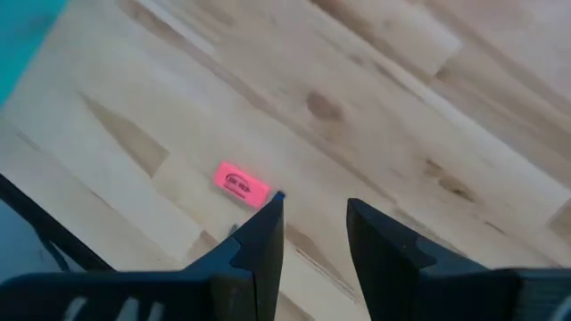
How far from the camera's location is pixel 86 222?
0.288 metres

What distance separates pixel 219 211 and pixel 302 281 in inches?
3.85

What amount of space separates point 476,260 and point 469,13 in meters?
0.200

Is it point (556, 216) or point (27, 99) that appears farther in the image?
point (27, 99)

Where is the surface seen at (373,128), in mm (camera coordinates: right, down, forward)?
(69, -27, 243)

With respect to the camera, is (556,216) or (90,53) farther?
(90,53)

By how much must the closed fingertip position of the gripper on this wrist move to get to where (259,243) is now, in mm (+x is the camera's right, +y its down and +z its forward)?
(-18, 2, -39)

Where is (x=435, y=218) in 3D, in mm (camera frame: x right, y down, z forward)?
(121, 48, 239)

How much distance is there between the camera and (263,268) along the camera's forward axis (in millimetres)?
66

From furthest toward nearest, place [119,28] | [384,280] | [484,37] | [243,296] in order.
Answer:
[119,28] → [484,37] → [384,280] → [243,296]

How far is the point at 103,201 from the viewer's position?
0.283m

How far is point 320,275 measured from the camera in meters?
0.256

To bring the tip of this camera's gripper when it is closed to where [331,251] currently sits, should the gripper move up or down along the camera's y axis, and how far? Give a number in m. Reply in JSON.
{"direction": "down", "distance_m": 0.061}

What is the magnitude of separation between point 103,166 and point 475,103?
0.338 metres

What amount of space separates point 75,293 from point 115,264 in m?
0.304

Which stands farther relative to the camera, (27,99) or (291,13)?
(27,99)

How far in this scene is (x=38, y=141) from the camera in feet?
0.950

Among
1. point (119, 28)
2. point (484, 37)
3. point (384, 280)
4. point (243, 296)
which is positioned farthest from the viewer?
point (119, 28)

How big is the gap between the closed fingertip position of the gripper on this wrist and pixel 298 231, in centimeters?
15.4

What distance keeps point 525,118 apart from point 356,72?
13.7cm

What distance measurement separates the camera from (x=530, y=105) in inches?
8.85

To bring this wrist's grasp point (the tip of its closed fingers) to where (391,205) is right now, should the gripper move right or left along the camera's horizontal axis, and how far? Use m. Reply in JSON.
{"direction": "right", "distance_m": 0.074}

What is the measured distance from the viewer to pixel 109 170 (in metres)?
0.280

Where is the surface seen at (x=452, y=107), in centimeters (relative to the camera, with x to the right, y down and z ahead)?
(13.1, -4.3, 23.3)

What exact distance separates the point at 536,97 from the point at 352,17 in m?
0.158

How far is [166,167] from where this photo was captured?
27.1 cm

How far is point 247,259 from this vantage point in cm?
6.2
